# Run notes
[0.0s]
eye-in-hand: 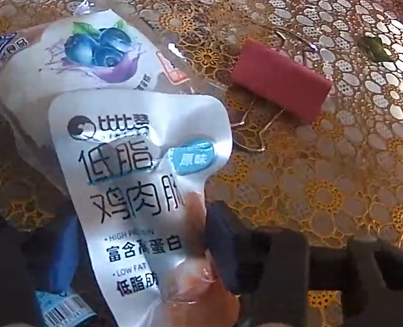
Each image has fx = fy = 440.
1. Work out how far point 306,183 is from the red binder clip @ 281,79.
2.1 inches
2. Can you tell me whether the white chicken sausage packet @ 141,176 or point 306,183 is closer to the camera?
The white chicken sausage packet @ 141,176
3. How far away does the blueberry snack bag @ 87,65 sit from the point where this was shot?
6.2 inches
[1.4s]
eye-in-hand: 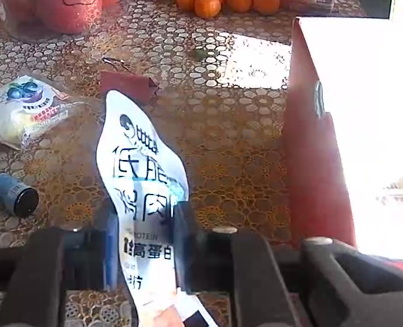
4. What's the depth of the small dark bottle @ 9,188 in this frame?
11.5 inches
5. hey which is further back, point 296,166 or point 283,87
Point 283,87
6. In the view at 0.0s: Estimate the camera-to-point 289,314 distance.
2.6 inches
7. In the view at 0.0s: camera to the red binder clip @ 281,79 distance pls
8.4 inches
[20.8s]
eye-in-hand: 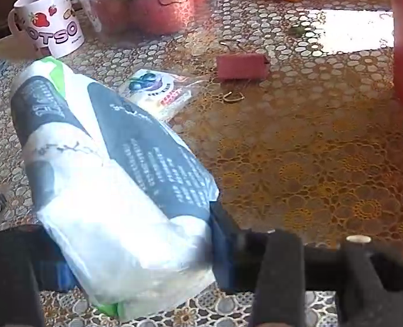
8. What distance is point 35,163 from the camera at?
4.1 inches
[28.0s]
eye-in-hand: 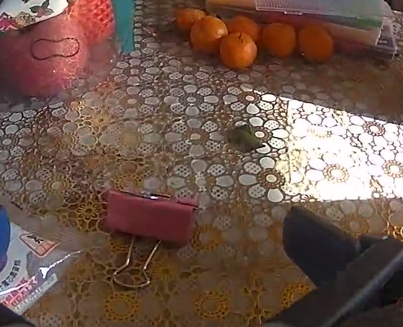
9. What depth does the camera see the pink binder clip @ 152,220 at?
9.8 inches
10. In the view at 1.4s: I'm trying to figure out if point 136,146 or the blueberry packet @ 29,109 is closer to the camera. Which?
Point 136,146
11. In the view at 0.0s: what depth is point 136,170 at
5.0 inches
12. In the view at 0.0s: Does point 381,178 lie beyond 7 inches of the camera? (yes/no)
Yes
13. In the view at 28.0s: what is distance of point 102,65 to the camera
15.1 inches
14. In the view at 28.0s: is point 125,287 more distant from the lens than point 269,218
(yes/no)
No
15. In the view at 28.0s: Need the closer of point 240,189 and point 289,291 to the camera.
Point 289,291
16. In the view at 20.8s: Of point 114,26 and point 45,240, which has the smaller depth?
Point 45,240
